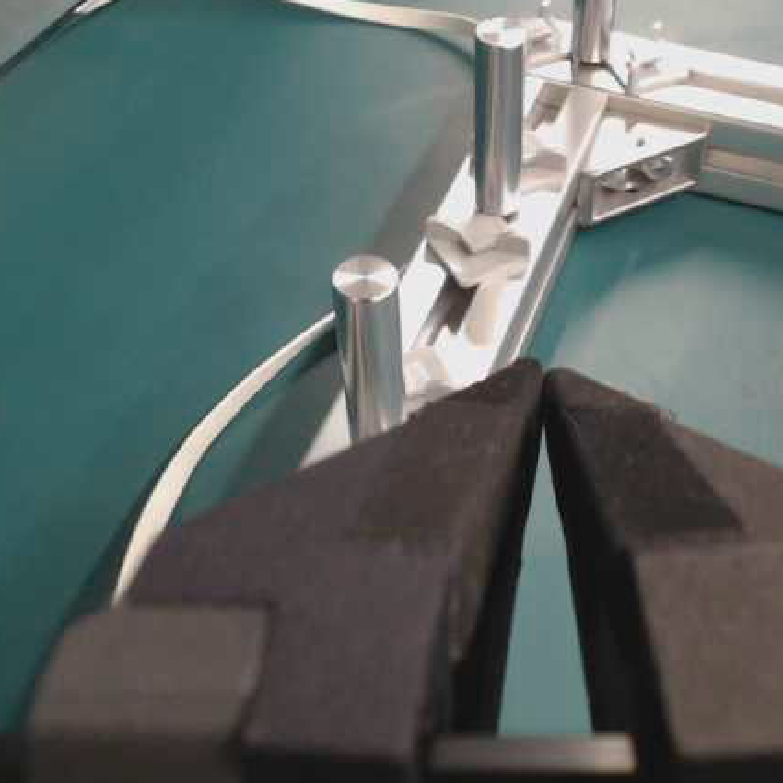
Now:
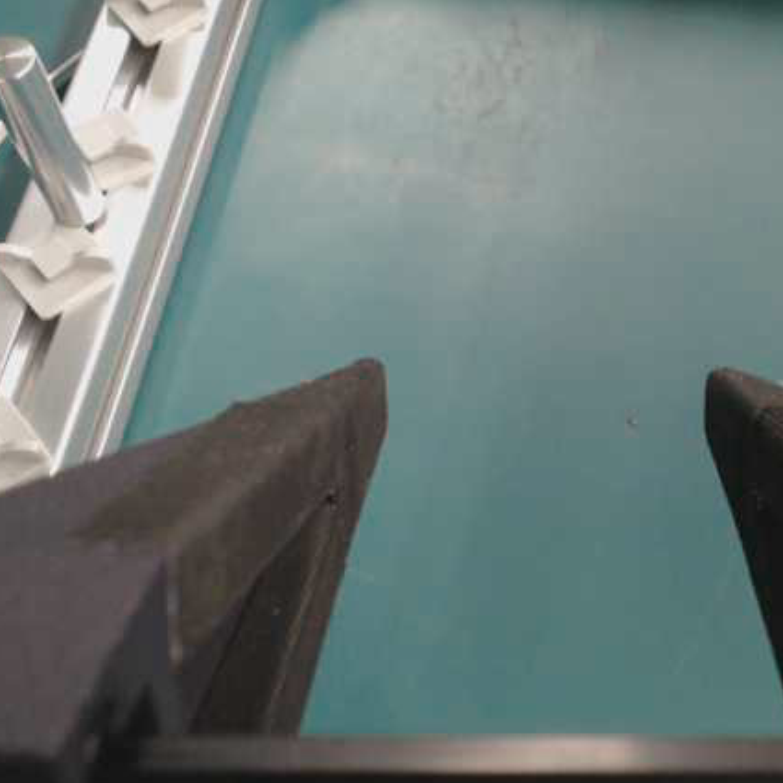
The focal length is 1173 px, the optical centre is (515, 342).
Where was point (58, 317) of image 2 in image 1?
hidden
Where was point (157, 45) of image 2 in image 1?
[474, 287]
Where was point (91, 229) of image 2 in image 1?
hidden
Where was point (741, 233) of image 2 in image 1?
out of view
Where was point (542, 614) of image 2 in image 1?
out of view
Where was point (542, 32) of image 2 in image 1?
out of view
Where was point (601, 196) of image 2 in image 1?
out of view
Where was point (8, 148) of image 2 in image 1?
[288, 373]
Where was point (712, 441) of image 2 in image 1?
on the gripper
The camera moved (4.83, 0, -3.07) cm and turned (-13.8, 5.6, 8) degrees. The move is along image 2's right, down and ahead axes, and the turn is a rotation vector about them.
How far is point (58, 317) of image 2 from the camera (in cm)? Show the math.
Match in image 1: hidden, so can't triangulate
Depth by eye ~ 26.9 cm
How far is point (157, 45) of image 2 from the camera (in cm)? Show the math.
Match in image 1: (474, 287)
Lens distortion: small
With the camera's turn undone = (474, 287) rotated by (13.8, -5.6, -8) degrees = (326, 9)
Disparity in x = 326 - 157 = 169 px
Pixels from centre = 326 - 515 = -189 px
Depth = (focal length * move right - pixels from centre * move ahead) / disparity = (1173 * 4.83 - (-189) * (-3.07)) / 169 = (5665.59 - 580.23) / 169 = 5085.36 / 169 = 30.1 cm
